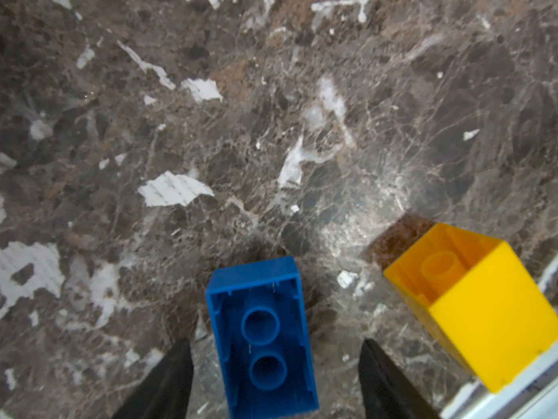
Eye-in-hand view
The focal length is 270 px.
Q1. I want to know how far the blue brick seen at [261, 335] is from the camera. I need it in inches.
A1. ~3.7 in

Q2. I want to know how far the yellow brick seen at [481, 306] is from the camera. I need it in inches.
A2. ~3.4 in

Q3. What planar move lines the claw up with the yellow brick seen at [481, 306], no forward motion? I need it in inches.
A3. right by 2.6 in and up by 0.8 in

